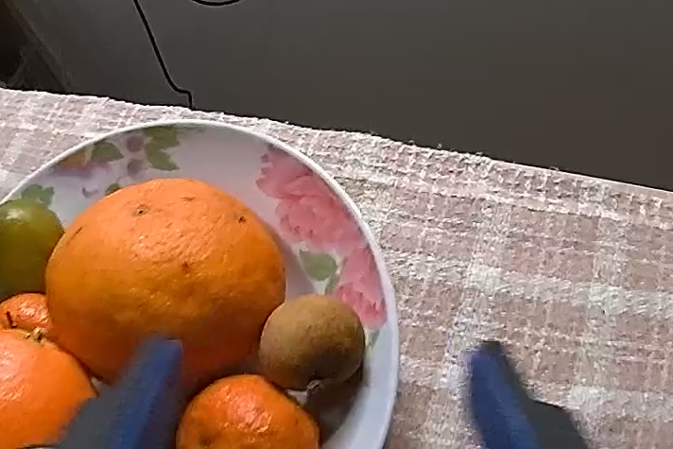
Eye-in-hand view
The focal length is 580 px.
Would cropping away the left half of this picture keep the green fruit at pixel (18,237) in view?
No
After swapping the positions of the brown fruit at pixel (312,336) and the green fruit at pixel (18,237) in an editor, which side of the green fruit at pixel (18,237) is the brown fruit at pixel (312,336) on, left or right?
Left
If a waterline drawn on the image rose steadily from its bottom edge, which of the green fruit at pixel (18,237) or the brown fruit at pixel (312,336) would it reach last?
The green fruit
